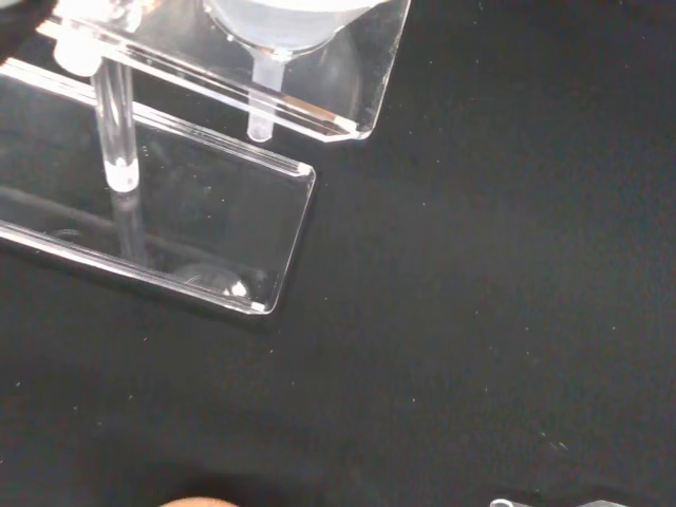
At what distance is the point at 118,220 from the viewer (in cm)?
35.2

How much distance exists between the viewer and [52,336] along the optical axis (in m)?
0.324

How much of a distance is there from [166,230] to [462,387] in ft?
0.617

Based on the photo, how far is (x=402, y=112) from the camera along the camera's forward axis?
0.427 metres

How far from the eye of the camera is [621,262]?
42.8 centimetres

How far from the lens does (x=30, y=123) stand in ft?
1.177

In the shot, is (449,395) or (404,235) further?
(404,235)

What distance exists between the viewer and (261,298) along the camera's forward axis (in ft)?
1.170

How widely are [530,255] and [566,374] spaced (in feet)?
0.251

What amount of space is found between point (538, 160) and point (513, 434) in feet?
0.609

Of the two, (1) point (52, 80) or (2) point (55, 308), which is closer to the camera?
(2) point (55, 308)

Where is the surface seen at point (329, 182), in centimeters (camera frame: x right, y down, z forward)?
(-0.7, -4.5, 39.5)

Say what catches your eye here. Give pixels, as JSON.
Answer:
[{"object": "funnel", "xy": [285, 16]}]

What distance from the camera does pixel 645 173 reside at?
460 millimetres

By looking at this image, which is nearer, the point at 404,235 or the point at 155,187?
the point at 155,187

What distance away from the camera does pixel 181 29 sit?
0.649ft

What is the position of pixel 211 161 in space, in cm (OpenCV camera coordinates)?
(-7.5, -5.5, 37.8)

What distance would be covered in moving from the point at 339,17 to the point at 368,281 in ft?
0.724
